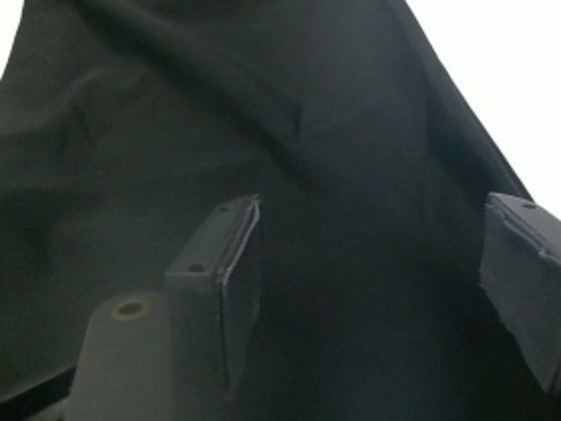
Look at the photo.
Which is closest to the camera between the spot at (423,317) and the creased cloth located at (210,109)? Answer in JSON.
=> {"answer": "spot at (423,317)"}
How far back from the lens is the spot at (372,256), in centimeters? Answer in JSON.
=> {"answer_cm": 13.4}
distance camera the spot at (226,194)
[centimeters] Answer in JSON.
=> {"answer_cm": 17.0}
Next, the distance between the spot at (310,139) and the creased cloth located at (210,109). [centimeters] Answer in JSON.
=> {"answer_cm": 5.0}
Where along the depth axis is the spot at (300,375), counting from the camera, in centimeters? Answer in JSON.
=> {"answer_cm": 12.0}
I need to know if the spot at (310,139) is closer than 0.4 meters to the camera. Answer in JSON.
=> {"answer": true}
